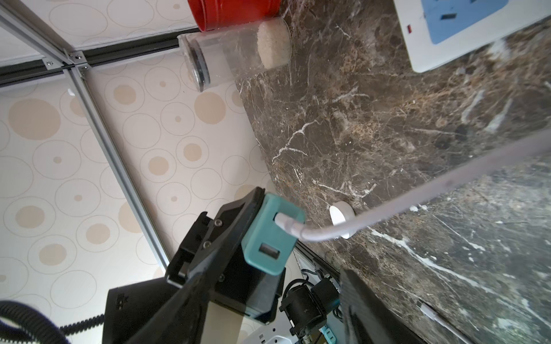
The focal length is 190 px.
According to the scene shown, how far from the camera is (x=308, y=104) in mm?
320

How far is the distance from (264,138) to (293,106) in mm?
227

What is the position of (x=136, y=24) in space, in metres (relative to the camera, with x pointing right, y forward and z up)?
(-0.381, 0.528, 0.376)

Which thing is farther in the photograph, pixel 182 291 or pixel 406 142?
pixel 406 142

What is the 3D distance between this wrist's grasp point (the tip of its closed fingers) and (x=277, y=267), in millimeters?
17

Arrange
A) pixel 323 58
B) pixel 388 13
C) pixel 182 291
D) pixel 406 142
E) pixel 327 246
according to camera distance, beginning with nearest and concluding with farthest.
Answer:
1. pixel 182 291
2. pixel 388 13
3. pixel 406 142
4. pixel 323 58
5. pixel 327 246

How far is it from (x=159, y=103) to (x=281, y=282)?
670mm

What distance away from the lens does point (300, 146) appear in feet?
1.308

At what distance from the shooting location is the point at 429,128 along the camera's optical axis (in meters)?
0.172

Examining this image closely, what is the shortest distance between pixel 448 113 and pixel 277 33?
238mm

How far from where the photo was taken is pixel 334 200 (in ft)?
1.179

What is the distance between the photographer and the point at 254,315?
0.534 feet

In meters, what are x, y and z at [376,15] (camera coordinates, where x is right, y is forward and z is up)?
(0.093, 0.176, 0.133)

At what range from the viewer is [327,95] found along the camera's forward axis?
0.273 meters

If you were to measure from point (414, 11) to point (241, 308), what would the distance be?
239 mm

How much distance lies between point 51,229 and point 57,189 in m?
0.106

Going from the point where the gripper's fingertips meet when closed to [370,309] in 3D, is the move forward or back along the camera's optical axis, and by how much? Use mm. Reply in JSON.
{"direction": "back", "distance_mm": 26}

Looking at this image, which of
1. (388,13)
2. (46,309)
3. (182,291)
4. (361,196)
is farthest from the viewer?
(46,309)

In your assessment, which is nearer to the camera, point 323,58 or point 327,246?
point 323,58

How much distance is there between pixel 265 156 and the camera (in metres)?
0.639

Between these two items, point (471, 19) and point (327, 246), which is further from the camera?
point (327, 246)

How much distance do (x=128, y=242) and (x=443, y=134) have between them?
0.783m

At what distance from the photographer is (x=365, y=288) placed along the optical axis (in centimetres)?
7.8

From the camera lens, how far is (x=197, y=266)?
0.142 metres

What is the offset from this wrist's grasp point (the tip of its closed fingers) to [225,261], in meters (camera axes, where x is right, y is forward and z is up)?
(-0.037, 0.045, -0.011)

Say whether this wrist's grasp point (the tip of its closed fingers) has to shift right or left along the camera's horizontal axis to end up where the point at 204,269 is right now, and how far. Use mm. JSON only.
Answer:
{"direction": "left", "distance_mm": 52}

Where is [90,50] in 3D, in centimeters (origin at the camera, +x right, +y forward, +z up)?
(-51.7, 53.8, 31.5)
